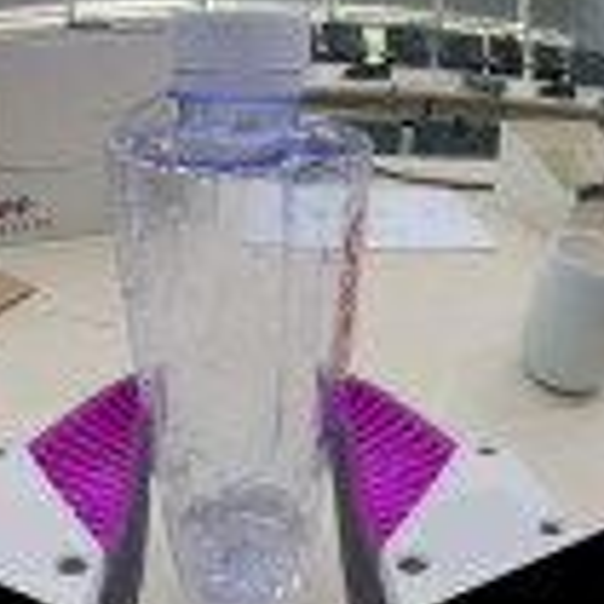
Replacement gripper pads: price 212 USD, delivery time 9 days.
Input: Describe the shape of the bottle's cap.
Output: A short cylinder
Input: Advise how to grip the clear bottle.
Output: Hold it gently around the middle so the thin plastic doesn't buckle.
Input: What is the distance between the camera and the spot at column 583, row 60? Roughly is fine.
Output: Roughly 3074 millimeters from the viewpoint.
Input: Find the depth of the white cup @ column 589, row 307. Roughly is fine.
Output: About 294 millimeters.
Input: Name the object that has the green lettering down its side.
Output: The lettering is red, on the bottle.
Input: distance from camera to the spot at column 520, row 94? Roughly is fine.
Output: The spot at column 520, row 94 sits about 1905 millimeters away.
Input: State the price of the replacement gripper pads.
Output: 212 USD
Input: Estimate the distance from the camera to the pale table @ column 463, row 405. Roughly is fine.
Output: The pale table @ column 463, row 405 sits about 333 millimeters away.
